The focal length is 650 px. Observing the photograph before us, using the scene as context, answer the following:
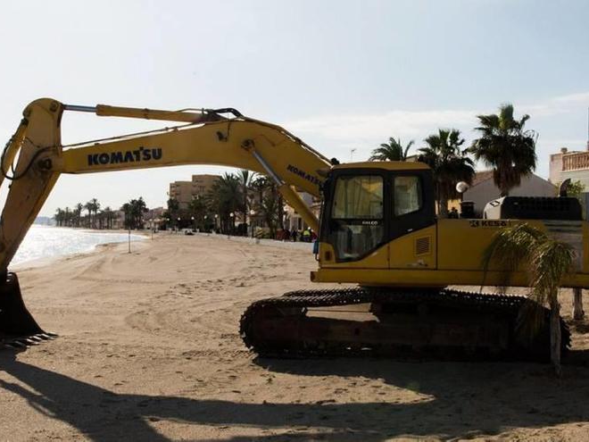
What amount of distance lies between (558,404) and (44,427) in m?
5.74

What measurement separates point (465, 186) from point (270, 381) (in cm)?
504

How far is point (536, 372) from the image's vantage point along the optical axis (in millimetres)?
8779

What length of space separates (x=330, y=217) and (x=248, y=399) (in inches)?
119

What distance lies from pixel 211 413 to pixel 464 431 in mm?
2840

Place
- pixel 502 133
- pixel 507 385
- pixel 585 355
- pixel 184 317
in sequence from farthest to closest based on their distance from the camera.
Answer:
pixel 502 133 > pixel 184 317 > pixel 585 355 > pixel 507 385

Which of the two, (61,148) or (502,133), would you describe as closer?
(61,148)

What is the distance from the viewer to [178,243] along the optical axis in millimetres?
64288

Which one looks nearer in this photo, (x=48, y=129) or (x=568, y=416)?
(x=568, y=416)

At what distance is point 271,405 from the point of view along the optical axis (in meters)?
7.81

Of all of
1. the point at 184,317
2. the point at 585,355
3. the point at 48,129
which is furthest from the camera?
the point at 184,317

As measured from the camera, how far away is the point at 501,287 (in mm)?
9489

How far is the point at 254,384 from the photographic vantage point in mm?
8861

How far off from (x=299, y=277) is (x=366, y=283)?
1511 centimetres

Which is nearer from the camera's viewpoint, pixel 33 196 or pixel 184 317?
pixel 33 196

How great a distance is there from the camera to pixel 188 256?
39.9 metres

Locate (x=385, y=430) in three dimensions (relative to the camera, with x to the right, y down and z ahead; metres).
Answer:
(0.94, 2.16, 6.73)

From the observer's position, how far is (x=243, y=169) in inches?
478

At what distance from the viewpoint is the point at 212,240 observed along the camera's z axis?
7152 cm

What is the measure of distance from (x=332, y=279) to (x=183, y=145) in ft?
12.7

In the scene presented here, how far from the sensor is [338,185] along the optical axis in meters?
9.81

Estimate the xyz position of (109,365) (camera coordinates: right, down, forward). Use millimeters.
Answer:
(-2873, 2243, 9990)

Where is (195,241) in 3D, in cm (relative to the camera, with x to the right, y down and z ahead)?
(-1086, 226, 7120)
